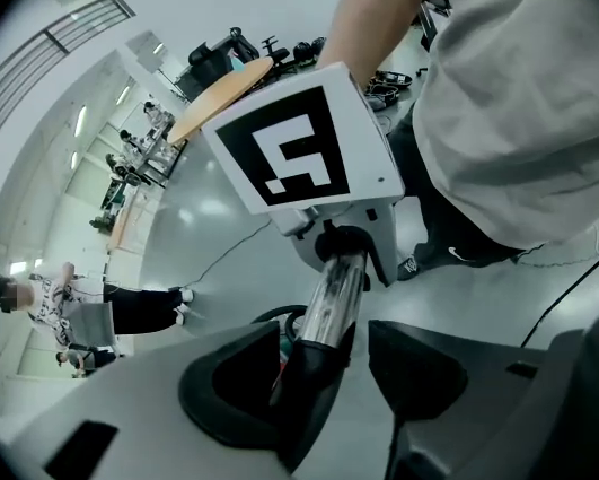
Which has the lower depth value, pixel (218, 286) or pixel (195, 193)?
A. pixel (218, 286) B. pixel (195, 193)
A
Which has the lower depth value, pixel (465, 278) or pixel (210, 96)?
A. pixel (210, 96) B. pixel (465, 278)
B
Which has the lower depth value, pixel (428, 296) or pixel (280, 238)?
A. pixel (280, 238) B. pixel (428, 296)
B
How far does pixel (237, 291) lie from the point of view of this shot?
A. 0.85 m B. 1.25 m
B
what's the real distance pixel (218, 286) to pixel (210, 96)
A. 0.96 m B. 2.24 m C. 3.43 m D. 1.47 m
D
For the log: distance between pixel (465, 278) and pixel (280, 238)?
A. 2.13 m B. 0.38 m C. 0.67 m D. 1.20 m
D
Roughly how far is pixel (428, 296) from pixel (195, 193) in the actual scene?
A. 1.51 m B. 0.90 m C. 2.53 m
C
